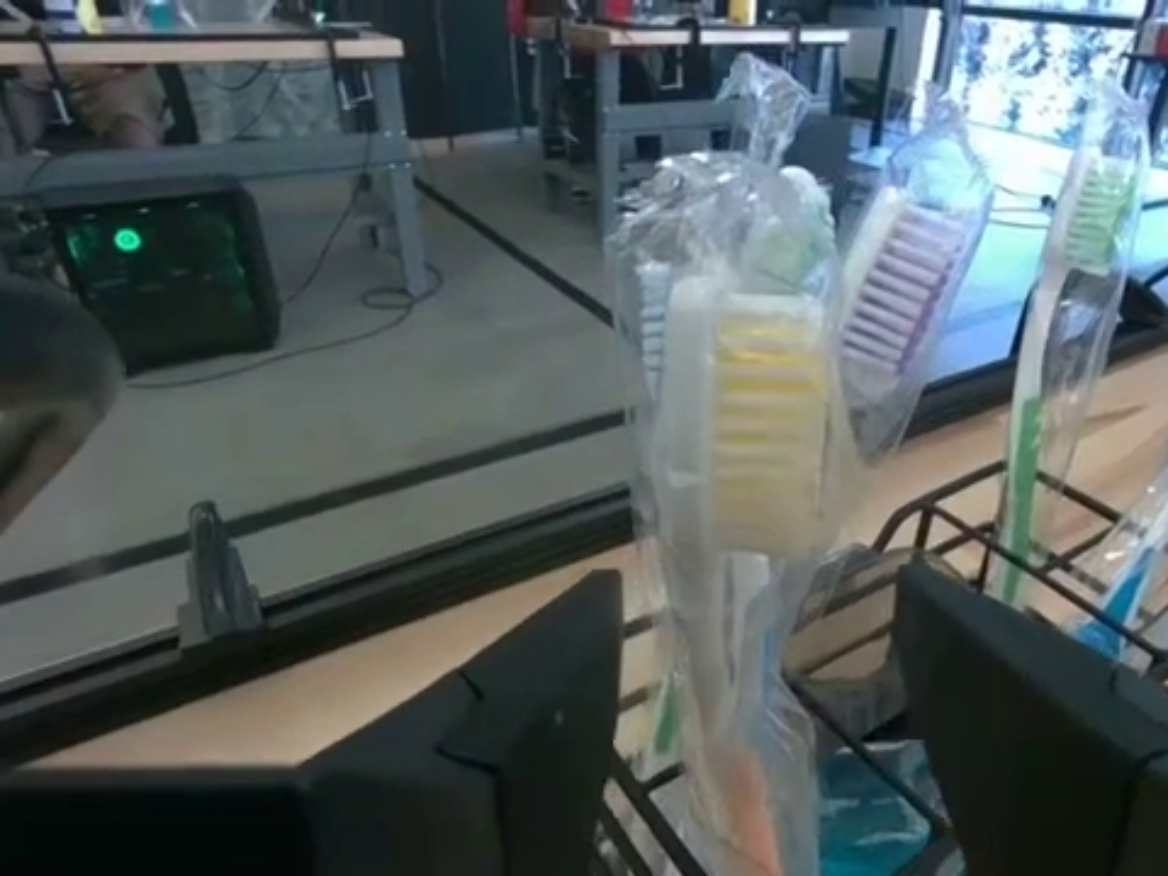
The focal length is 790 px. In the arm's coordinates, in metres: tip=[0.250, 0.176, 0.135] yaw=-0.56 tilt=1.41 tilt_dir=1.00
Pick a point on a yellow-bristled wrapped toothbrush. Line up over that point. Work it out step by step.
Yellow-bristled wrapped toothbrush: at (740, 451)
Going straight down, the gripper lands at: (768, 582)
Offset right in the picture ≈ -0.006 m
Offset up in the picture ≈ 0.006 m
Picture right, in the arm's axes = (cos(yaw), sin(yaw)) = (cos(-0.56), sin(-0.56)) = (0.847, -0.531)
Picture up, in the arm's axes = (-sin(yaw), cos(yaw)) = (0.531, 0.847)
Move = offset right × picture right + offset up × picture up = -0.006 × (0.847, -0.531) + 0.006 × (0.531, 0.847) = (-0.002, 0.008) m
New position = tip + move = (0.250, 0.176) + (-0.002, 0.008) = (0.248, 0.184) m
Length of the move = √((-0.002)² + 0.008²) = 0.008 m
Already lined up (within 0.02 m)? 0.008 < 0.02, so yes
